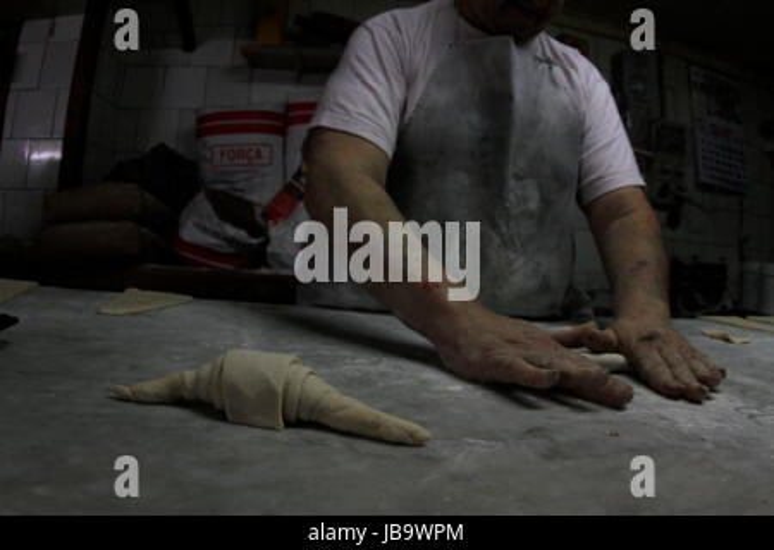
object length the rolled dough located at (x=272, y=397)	7.5 in
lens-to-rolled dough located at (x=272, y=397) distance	15.9 in
